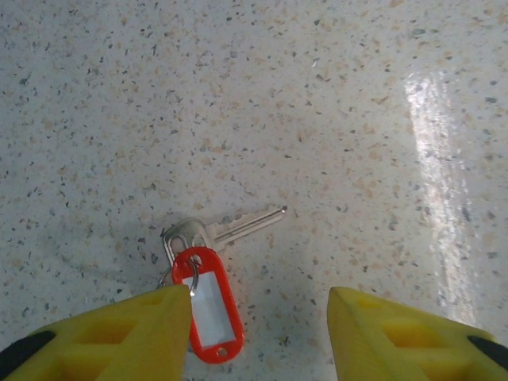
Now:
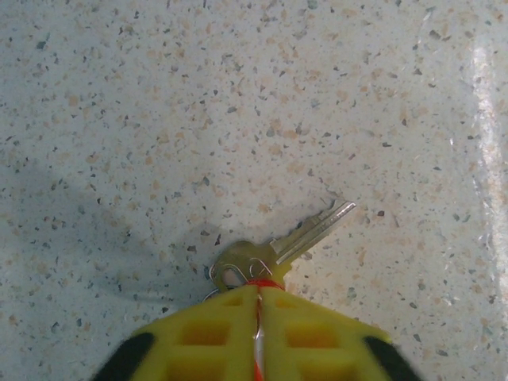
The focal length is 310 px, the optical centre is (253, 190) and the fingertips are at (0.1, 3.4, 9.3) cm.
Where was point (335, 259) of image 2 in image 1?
[252, 244]
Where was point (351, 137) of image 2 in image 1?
[262, 151]
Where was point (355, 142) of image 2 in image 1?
[265, 155]
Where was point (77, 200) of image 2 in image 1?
[49, 204]
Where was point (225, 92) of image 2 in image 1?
[169, 118]
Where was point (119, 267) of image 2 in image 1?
[82, 258]
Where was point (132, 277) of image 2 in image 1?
[93, 265]
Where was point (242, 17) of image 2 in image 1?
[182, 63]
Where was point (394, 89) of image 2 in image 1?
[292, 115]
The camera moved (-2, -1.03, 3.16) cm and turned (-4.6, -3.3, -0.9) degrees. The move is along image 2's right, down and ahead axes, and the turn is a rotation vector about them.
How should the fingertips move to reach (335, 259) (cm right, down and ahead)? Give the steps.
Same point in image 1: (252, 244)
Lens distortion: small
Without the rotation = (252, 244) rotated by (4.6, 3.3, 0.9) degrees = (269, 219)
Parallax in x = 269 − 335 = -66 px
Pixels from centre = 269 − 253 = 16 px
Depth = (focal length × move right − pixels from centre × move ahead) / parallax = (310 × (-2) − 16 × 3.16) / (-66) = (-620 − 50.56) / (-66) = -670.56 / (-66) = 10.2 cm
Right of the camera = (x − centre x) × depth / focal length = (335 − 253) × 10.2 / 310 = 2.7 cm
Down from the camera = (y − centre y) × depth / focal length = (259 − 190) × 10.2 / 310 = 2.3 cm
Offset = (right, down, depth) − fingertips = (2.7, 2.3, 10.2) − (0.1, 3.4, 9.3) = (2.6, -1.1, 0.9) cm
Between the fingers? maybe
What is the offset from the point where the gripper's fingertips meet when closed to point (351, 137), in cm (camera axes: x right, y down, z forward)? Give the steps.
Same point in image 1: (262, 151)
Lens distortion: small
Without the rotation = (262, 151) rotated by (4.6, 3.3, 0.9) degrees = (281, 126)
Parallax in x = 281 − 351 = -70 px
Pixels from centre = 281 − 253 = 28 px
Depth = (focal length × move right − pixels from centre × move ahead) / parallax = (310 × (-2) − 28 × 3.16) / (-70) = (-620 − 88.48) / (-70) = -708.48 / (-70) = 10.1 cm
Right of the camera = (x − centre x) × depth / focal length = (351 − 253) × 10.1 / 310 = 3.2 cm
Down from the camera = (y − centre y) × depth / focal length = (137 − 190) × 10.1 / 310 = -1.7 cm
Offset = (right, down, depth) − fingertips = (3.2, -1.7, 10.1) − (0.1, 3.4, 9.3) = (3.1, -5.1, 0.8) cm
Between the fingers? no
